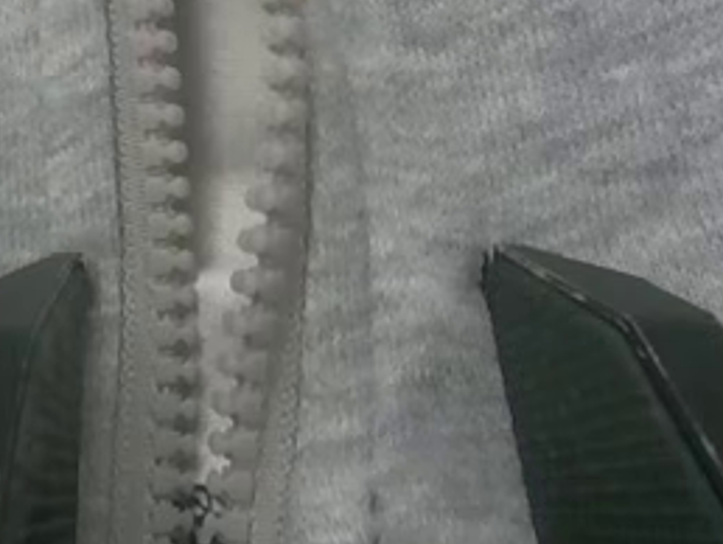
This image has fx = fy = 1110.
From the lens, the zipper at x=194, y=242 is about 10.2 cm away.
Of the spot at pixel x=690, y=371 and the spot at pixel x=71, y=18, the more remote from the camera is the spot at pixel x=71, y=18.
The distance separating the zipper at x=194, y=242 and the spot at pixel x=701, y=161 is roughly 4.9 cm.
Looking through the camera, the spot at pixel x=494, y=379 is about 10.2 cm away.
